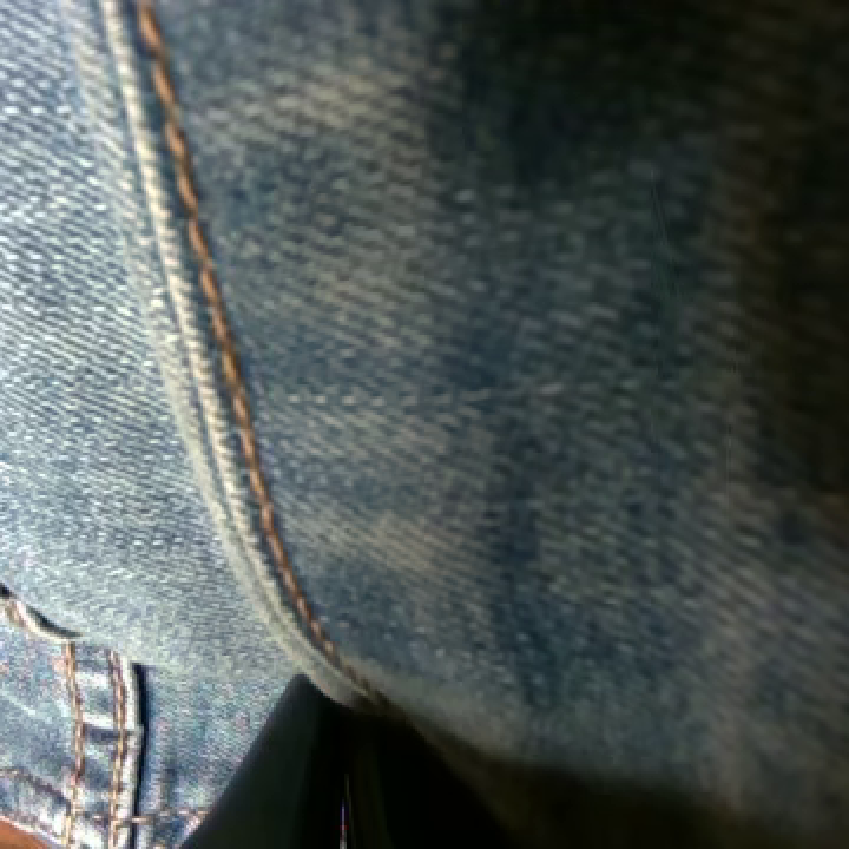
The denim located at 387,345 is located 2 in from the end effector's fingertips.
